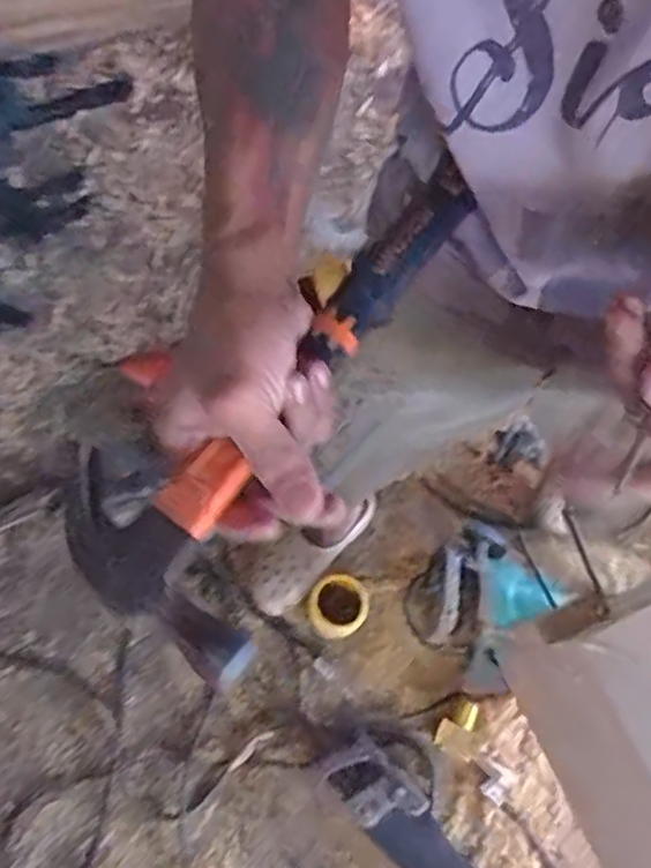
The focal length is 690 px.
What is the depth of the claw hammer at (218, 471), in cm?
35.9
